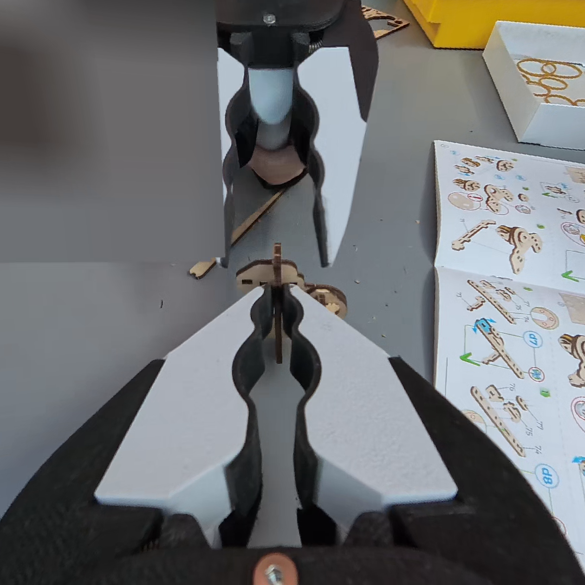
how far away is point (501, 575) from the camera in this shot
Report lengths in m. 0.05 meters
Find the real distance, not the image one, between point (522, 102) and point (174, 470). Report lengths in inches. 16 inches
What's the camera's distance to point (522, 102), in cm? 34 centimeters
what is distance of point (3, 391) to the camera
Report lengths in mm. 172 millimeters
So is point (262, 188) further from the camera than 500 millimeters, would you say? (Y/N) N
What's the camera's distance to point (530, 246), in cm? 24 centimeters
